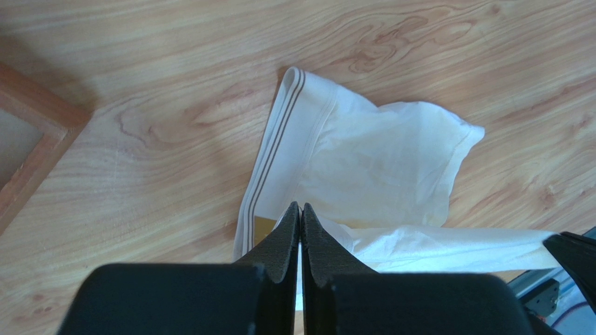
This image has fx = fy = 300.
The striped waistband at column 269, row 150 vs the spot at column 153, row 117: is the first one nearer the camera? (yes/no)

No

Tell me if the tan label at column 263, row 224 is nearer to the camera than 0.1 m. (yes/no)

No

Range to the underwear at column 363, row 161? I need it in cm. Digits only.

27

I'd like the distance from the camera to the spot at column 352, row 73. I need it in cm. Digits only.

24

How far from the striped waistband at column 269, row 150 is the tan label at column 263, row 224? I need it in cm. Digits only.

6

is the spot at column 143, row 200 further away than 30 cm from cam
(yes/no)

No

